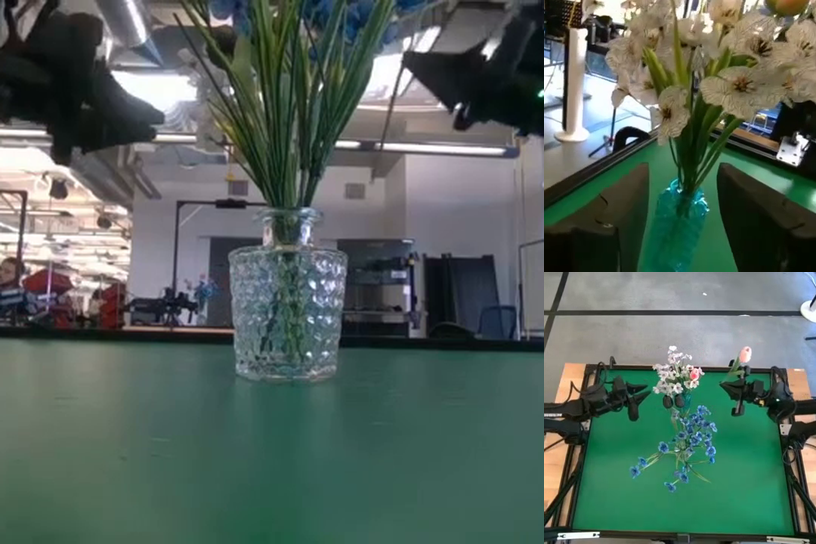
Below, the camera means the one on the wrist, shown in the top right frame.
1. How much up-down offset separates the teal vase at x=677, y=226 from the TCP's approach line in the tool frame? No need to be exact.
Down: 13 cm
2. Would the gripper still be short of the teal vase at x=677, y=226 after advancing 6 cm in the direction it points? Return a boolean.
True
